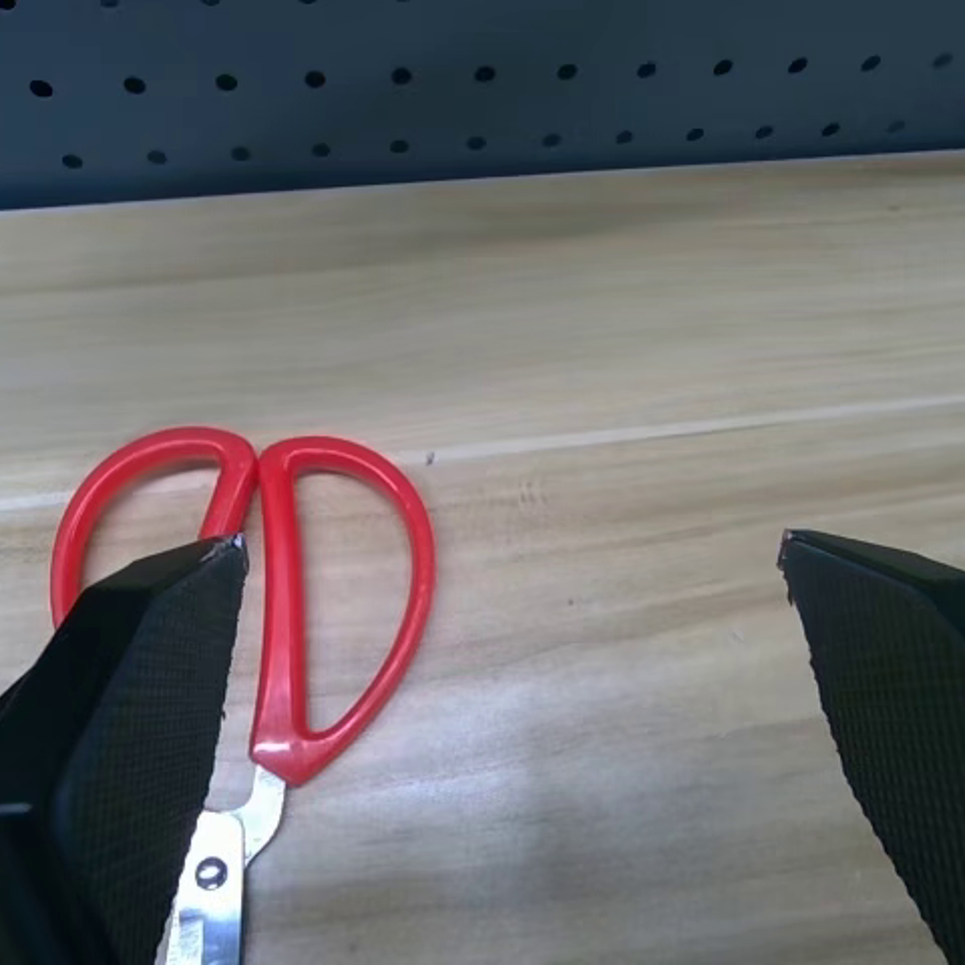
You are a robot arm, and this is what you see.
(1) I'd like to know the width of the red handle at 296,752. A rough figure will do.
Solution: Approx. 4cm.
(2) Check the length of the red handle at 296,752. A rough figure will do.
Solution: Approx. 8cm.
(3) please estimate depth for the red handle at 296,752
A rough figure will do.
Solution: Approx. 18cm.
